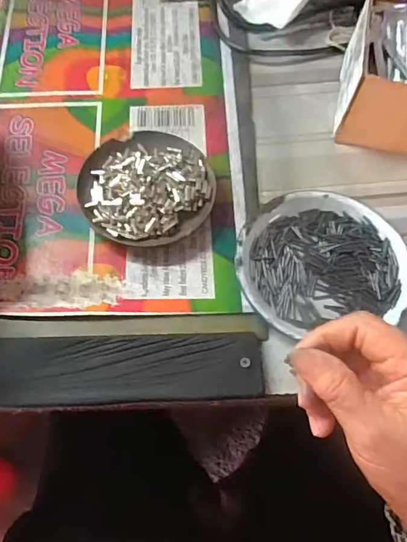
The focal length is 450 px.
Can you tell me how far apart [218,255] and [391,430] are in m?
0.193

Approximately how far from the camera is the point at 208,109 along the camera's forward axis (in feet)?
1.485

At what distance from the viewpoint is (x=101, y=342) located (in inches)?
12.87

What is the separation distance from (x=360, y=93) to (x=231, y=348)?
237mm

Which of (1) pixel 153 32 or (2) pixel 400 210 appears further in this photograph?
(1) pixel 153 32

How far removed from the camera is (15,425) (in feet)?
3.114

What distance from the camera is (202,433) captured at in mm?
951

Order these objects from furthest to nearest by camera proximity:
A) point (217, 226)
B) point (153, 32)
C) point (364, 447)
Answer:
point (153, 32) > point (217, 226) > point (364, 447)

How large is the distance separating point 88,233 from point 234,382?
17.3 cm

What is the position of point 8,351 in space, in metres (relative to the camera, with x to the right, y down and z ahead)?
(-0.147, 0.061, 0.317)

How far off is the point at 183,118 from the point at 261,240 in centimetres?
15.1

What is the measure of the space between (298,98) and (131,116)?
165 millimetres

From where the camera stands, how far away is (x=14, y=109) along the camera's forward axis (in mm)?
433

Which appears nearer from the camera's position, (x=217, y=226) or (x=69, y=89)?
(x=217, y=226)

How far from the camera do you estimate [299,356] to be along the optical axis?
25.3cm

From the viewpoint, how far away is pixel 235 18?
1.683 feet

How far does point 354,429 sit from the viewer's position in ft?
0.782

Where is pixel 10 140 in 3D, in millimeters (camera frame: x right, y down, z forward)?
(-183, -122, 417)

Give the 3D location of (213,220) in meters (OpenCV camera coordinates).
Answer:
(0.007, -0.042, 0.393)

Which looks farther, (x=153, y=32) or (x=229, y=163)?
(x=153, y=32)

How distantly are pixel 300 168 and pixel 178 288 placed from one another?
0.540ft

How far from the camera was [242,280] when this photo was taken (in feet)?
1.163

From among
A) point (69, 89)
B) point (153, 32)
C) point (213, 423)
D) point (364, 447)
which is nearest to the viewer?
point (364, 447)
